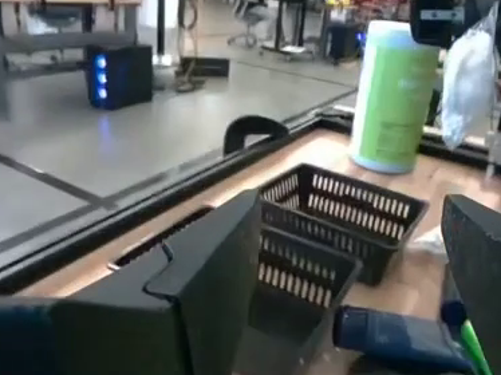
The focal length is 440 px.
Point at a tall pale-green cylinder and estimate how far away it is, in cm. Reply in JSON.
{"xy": [399, 60], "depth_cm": 60.6}
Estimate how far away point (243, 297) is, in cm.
8.7
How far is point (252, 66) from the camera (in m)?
5.154
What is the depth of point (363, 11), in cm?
505.8
